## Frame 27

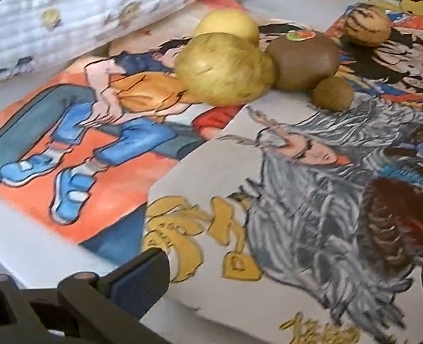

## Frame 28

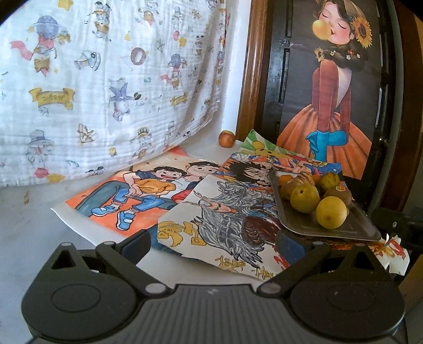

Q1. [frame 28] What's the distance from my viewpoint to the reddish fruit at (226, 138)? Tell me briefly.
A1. Somewhere near 74.1 centimeters.

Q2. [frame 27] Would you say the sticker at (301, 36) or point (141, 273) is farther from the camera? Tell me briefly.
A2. The sticker at (301, 36).

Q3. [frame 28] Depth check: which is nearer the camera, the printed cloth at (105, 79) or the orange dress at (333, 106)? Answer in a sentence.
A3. The printed cloth is nearer.

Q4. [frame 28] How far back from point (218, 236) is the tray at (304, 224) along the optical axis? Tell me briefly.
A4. 7.0 centimeters farther.

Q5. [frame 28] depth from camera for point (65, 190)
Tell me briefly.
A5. 25.1 centimeters from the camera.

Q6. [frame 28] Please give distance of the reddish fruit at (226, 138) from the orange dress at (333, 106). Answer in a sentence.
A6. I get 66.4 centimeters.

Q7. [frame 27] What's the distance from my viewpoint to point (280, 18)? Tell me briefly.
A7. Somewhere near 46.6 centimeters.

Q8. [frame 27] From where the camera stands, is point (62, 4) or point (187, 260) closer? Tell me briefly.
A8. Should be point (187, 260).

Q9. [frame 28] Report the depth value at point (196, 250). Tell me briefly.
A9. 19.6 centimeters.

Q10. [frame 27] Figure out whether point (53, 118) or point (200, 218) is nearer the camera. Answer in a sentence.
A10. Point (200, 218) is closer.

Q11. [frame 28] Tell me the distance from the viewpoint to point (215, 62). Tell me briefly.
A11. Approximately 57.1 centimeters.

